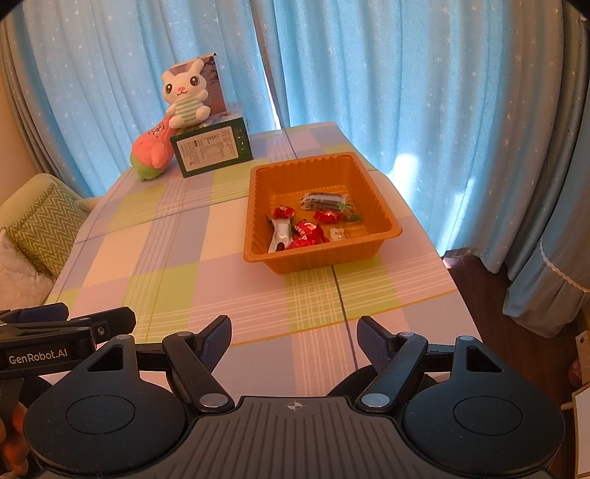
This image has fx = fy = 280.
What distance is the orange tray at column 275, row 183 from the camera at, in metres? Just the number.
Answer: 0.551
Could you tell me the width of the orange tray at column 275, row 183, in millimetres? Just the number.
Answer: 215
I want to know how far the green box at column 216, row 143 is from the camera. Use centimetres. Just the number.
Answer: 66.4
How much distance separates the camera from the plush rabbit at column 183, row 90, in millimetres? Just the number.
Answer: 579
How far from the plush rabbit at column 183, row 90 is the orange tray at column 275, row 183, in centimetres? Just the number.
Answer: 37.1
